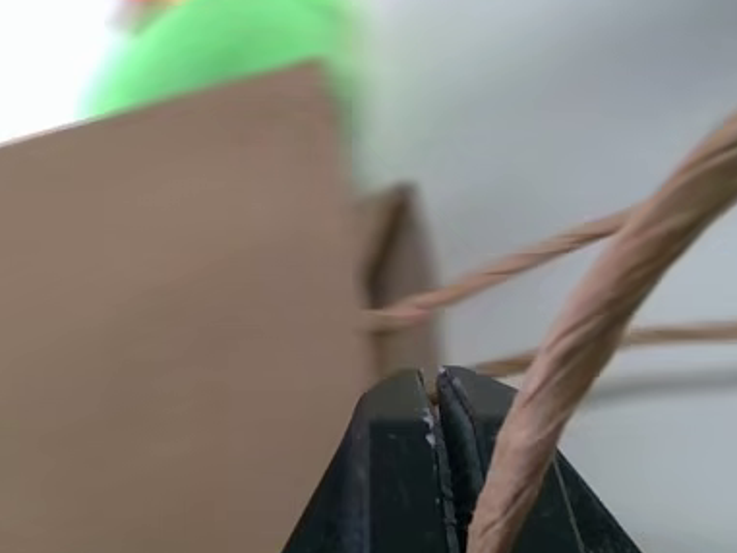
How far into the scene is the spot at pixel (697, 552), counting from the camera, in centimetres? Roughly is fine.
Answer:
12 centimeters or so.
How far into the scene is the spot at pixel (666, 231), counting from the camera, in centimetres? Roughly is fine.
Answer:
6 centimeters or so.
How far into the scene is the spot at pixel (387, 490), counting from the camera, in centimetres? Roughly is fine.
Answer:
7 centimeters or so.
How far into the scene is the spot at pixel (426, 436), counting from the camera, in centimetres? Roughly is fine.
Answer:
7 centimeters or so.
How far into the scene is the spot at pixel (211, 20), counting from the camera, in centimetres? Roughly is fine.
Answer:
24 centimeters or so.
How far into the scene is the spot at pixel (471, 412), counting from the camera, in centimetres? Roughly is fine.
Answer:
7 centimeters or so.
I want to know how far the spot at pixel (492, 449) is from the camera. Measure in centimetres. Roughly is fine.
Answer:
It's 7 centimeters away.
